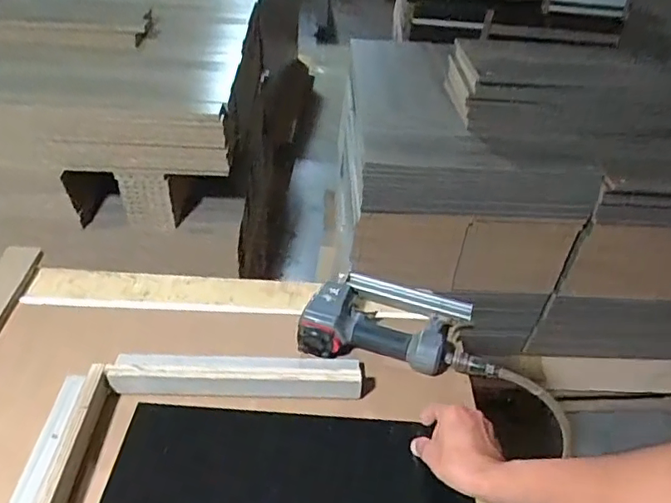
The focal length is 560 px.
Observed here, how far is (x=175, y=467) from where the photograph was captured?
65.8 cm

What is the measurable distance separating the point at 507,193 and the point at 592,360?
0.649 m

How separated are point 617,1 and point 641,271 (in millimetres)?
885

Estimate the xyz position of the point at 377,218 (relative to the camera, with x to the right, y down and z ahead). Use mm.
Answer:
(98, -77, 1295)

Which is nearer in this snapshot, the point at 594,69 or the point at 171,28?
the point at 594,69

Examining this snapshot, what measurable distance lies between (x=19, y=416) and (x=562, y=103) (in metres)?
1.175

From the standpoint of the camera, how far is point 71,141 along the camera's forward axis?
3.917ft

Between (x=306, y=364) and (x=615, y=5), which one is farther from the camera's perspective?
(x=615, y=5)

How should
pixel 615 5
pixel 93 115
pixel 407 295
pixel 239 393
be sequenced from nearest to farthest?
pixel 239 393 → pixel 407 295 → pixel 93 115 → pixel 615 5

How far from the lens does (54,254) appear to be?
1.400m

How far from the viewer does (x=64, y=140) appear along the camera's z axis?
1193mm

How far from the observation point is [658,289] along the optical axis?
137.5cm

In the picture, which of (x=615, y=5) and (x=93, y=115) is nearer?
(x=93, y=115)

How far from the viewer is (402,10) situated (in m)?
1.959

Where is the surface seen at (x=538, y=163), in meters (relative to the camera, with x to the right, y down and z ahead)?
(0.439, -0.191, 1.204)

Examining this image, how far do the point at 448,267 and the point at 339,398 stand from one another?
0.732 m

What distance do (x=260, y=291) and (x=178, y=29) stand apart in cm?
103.6

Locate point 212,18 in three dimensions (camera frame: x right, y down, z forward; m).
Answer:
(-0.337, -0.638, 1.527)

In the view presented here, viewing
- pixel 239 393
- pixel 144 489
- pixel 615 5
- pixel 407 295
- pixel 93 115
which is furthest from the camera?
pixel 615 5

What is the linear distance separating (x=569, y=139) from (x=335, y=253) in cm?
94.0

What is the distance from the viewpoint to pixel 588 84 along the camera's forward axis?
122.2 centimetres

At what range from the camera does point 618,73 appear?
1262 mm

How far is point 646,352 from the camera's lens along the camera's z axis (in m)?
1.522
